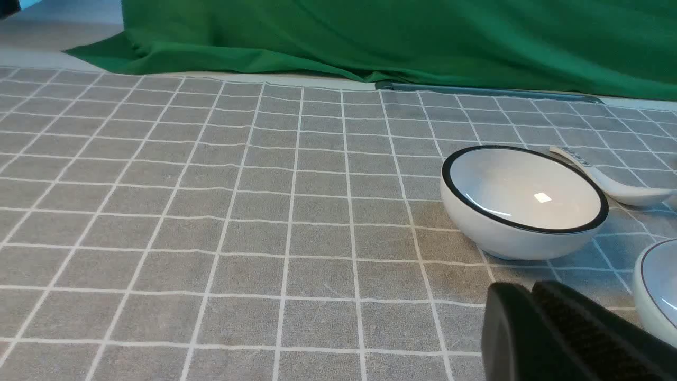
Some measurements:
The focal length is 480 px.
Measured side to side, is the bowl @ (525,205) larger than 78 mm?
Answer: yep
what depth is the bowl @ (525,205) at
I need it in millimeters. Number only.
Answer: 364
